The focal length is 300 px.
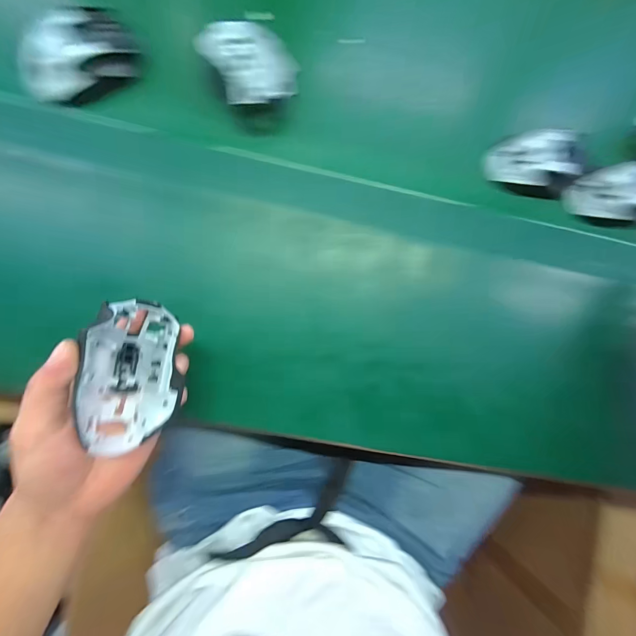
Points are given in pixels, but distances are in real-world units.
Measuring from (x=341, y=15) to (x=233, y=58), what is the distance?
52.0cm

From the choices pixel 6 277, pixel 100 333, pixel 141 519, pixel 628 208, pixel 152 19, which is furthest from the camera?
pixel 152 19

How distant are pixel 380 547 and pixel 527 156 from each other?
485 millimetres

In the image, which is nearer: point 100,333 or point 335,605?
point 100,333

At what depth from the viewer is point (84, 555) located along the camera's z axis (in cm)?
42.7

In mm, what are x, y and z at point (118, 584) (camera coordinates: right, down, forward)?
(-297, 396, 446)

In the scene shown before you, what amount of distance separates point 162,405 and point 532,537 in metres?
0.644

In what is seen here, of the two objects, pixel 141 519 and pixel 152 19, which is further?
pixel 152 19

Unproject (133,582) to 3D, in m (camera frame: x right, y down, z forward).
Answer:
(-0.282, 0.404, 0.458)

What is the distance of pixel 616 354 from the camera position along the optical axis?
0.404 m

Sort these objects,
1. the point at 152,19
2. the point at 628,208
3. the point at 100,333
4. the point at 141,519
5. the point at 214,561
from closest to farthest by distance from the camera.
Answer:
the point at 100,333 → the point at 214,561 → the point at 628,208 → the point at 141,519 → the point at 152,19

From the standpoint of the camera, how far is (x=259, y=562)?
0.969 ft

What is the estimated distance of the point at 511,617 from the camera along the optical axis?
508 mm

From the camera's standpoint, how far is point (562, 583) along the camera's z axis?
18.70 inches

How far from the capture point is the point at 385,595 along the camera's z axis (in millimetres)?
282

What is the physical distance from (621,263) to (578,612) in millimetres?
518

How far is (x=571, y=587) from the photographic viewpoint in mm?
468

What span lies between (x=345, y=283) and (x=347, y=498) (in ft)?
0.956

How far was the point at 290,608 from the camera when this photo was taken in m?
0.265

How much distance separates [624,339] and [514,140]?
29.2 centimetres

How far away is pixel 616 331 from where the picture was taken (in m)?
0.400

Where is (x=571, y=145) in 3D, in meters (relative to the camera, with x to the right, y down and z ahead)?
(0.280, -0.190, 0.331)

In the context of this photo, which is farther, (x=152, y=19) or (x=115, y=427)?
(x=152, y=19)
